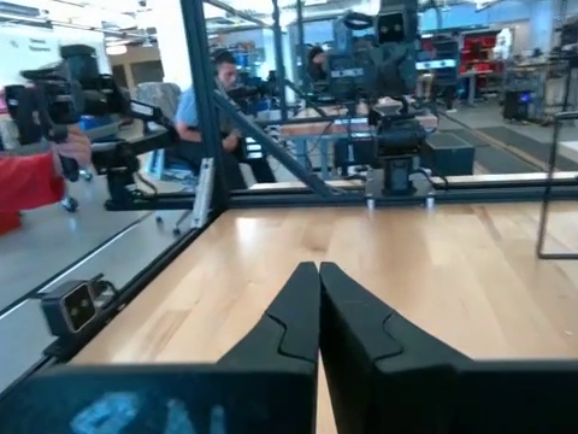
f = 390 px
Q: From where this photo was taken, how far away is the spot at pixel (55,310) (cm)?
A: about 39.9 cm
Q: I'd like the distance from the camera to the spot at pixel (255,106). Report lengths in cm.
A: about 242.9 cm
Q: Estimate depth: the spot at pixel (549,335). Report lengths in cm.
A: about 36.3 cm
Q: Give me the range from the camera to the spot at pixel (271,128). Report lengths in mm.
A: about 2192 mm
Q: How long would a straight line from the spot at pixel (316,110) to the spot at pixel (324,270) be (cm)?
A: about 235.5 cm
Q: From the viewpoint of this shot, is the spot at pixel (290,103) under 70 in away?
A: no
